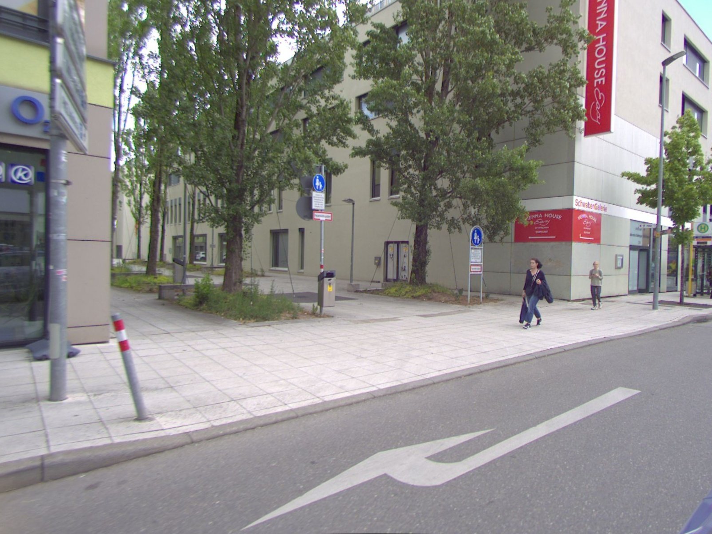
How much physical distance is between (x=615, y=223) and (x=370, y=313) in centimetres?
1291

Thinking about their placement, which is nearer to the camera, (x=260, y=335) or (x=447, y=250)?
(x=260, y=335)

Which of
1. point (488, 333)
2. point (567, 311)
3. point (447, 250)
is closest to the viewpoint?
point (488, 333)

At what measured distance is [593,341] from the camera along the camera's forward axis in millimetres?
8390

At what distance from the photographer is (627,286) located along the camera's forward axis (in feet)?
63.0

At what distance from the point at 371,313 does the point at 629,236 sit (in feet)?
45.8

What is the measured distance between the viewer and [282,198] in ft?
109

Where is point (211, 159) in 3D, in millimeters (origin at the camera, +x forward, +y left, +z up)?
(11442, 3689, 2643)

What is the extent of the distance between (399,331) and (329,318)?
6.80ft

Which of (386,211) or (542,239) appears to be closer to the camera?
(542,239)

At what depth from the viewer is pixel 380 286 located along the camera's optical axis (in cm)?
2148

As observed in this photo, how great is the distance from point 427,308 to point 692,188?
1082 cm

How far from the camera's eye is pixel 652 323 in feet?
36.5

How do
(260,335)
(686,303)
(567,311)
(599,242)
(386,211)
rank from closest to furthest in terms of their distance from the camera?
(260,335)
(567,311)
(686,303)
(599,242)
(386,211)

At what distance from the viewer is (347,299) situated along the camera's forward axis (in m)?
15.7

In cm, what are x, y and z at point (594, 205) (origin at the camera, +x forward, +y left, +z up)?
(1697, -940, 232)

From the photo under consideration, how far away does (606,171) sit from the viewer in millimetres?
17599

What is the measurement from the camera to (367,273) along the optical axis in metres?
25.6

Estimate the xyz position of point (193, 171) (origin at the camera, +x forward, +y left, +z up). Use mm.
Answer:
(11107, 4010, 2281)

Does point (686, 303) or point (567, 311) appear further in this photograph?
point (686, 303)

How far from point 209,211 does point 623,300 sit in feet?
48.3

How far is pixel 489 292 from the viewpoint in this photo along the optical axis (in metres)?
18.3

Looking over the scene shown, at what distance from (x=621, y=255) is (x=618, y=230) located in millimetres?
1056
